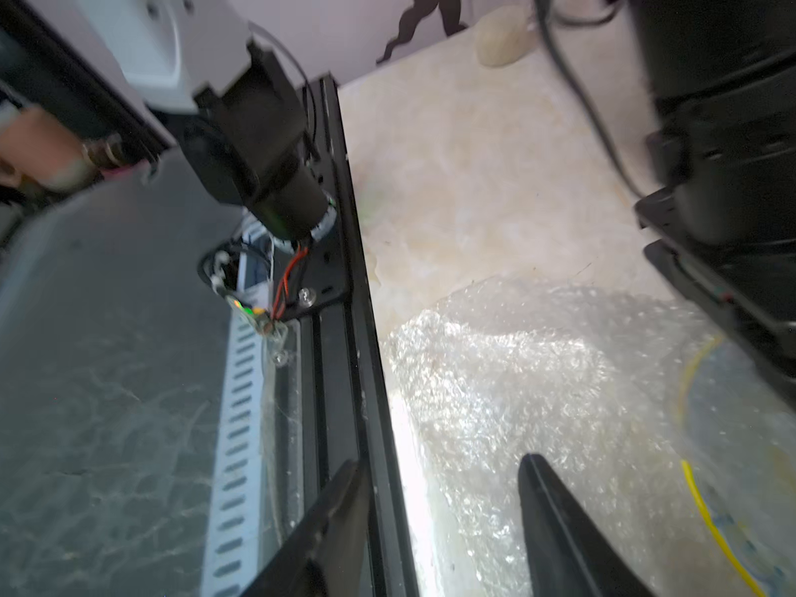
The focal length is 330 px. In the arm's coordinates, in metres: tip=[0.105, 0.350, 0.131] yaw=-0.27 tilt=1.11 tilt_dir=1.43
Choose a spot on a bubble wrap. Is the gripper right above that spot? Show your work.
Bubble wrap: pixel (526, 365)
Spot straight below the gripper: (498, 516)
Gap right in the picture ≈ 0.026 m
Gap up in the picture ≈ 0.081 m
Picture right, in the arm's axes = (cos(yaw), sin(yaw)) = (cos(-0.27), sin(-0.27)) = (0.964, -0.267)
Picture up, in the arm's axes = (-sin(yaw), cos(yaw)) = (0.267, 0.964)
Move = gap right * picture right + gap up * picture up = 0.026 * (0.964, -0.267) + 0.081 * (0.267, 0.964) = (0.047, 0.071) m
Target = tip + move = (0.105, 0.350) + (0.047, 0.071) = (0.152, 0.421) m
Length of the move = sqrt(0.047^2 + 0.071^2) = 0.085 m
Lined up (within 0.02 m)? 0.085 >= 0.02, so no
